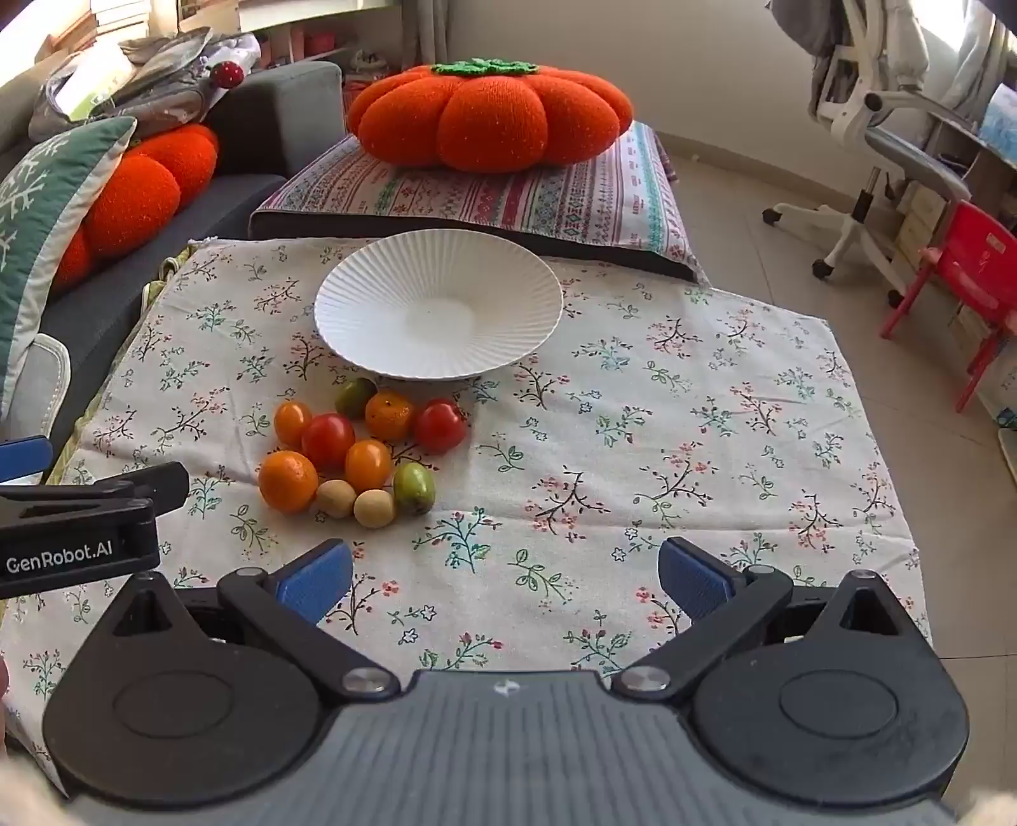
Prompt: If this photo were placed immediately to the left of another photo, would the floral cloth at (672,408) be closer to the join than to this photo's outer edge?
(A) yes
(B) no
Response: A

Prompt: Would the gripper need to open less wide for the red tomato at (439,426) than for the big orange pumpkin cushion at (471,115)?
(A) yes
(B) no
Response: A

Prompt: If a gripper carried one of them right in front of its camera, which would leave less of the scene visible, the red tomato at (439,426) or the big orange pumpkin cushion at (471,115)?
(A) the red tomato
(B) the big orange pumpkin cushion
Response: B

